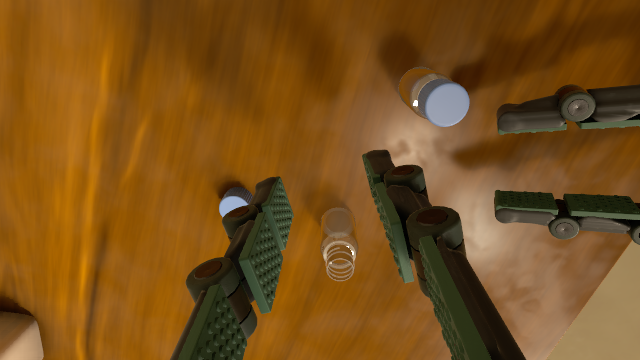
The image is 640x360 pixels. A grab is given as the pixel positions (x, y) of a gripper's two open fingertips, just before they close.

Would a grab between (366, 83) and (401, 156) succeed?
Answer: No

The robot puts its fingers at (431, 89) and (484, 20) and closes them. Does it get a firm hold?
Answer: No

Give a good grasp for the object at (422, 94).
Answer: [[410, 128], [455, 61]]

